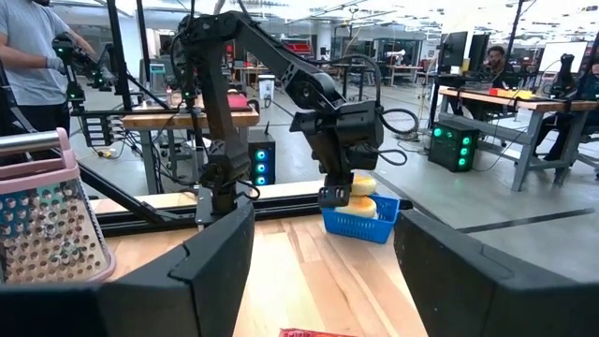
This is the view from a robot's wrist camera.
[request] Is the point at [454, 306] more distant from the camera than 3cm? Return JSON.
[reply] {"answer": true}
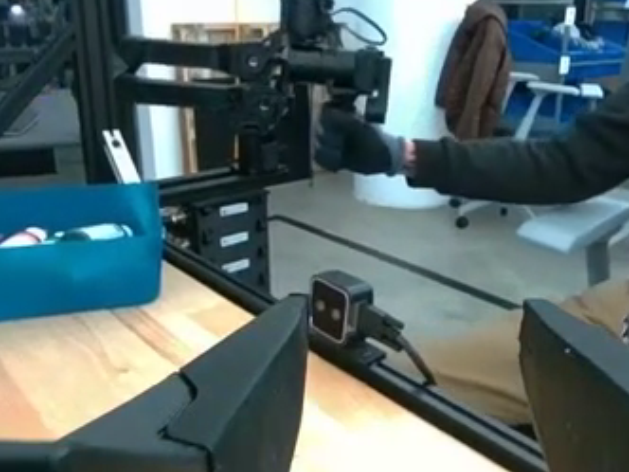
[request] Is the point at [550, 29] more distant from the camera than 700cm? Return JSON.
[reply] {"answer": false}
